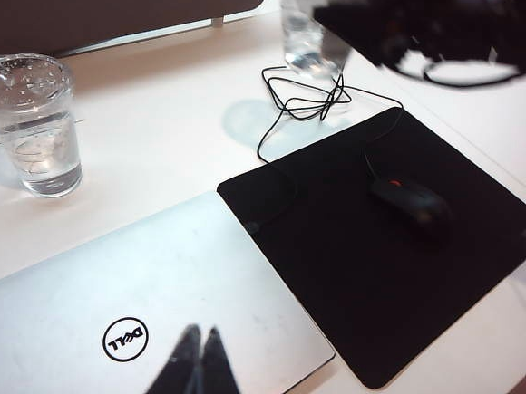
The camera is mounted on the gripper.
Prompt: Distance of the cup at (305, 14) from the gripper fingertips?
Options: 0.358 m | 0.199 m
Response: 0.358 m

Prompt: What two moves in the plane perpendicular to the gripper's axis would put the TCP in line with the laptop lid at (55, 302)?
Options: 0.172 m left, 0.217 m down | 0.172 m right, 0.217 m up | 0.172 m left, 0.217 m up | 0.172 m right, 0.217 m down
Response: 0.172 m left, 0.217 m down

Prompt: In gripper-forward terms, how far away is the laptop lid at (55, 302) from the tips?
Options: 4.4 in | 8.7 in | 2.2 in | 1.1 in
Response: 8.7 in

